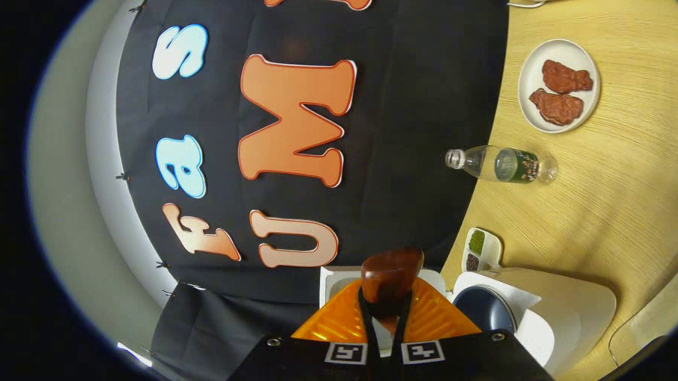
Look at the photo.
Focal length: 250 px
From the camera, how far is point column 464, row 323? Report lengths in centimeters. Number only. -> 8
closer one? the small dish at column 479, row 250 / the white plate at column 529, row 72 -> white plate
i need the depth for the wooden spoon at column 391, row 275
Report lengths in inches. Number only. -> 4
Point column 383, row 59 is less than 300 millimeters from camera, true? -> No
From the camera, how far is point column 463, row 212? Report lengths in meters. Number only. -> 0.72
